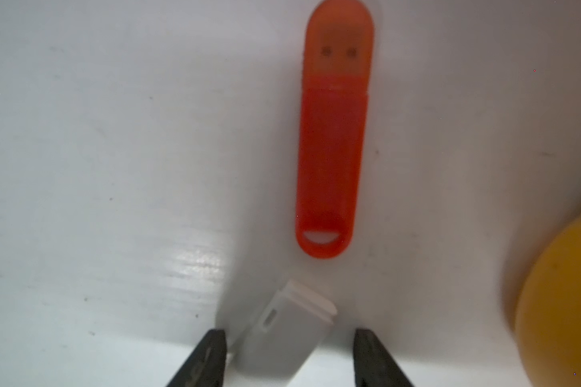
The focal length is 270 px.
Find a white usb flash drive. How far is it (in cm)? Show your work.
Position in the image: (280, 348)
Opposite edges: (245, 327), (298, 370)
Size in the image = √((298 - 245)² + (370 - 327)²) = 68 px
True size ≈ 2.4 cm
Distance = focal length × true size / size in the image = 270 × 2.4 / 68 = 9.5 cm
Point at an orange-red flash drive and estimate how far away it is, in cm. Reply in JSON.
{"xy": [333, 152], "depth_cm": 7.3}
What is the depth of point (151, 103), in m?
0.072
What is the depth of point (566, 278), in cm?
6.9
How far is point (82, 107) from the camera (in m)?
0.072
